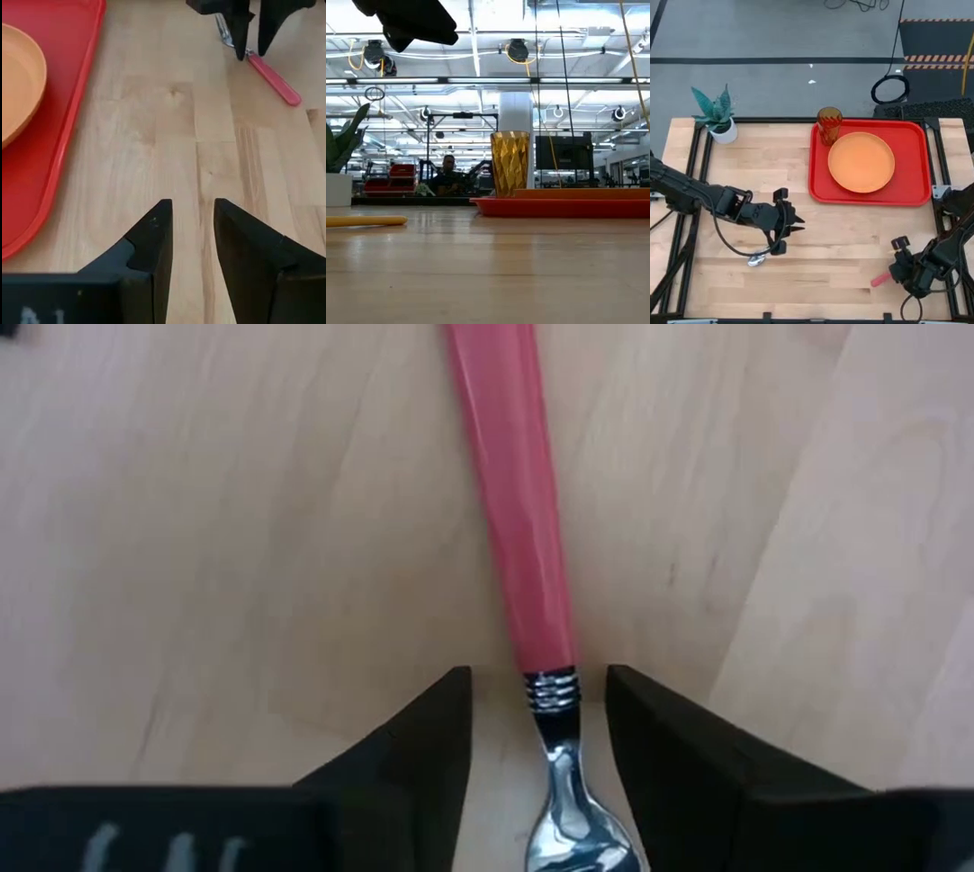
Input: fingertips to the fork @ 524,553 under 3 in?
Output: yes
